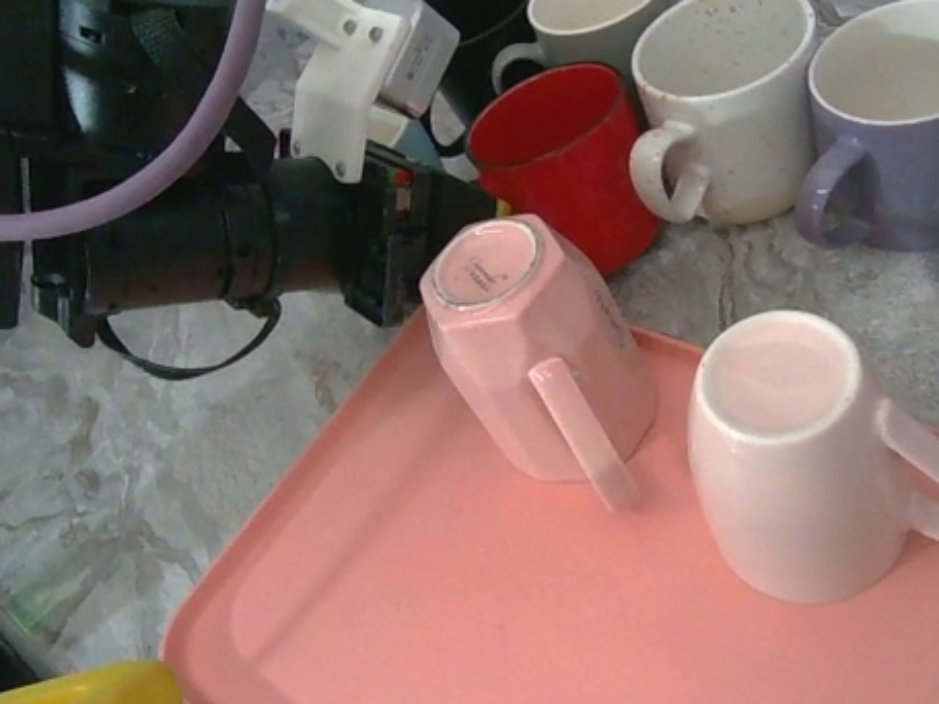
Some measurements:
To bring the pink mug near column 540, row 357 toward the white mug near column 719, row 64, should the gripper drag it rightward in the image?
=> Yes
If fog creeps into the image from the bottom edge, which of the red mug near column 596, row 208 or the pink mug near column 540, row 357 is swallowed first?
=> The pink mug
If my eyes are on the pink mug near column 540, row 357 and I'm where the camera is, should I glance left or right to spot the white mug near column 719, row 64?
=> Right
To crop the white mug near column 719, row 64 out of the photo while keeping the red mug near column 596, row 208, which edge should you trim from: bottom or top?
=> Top
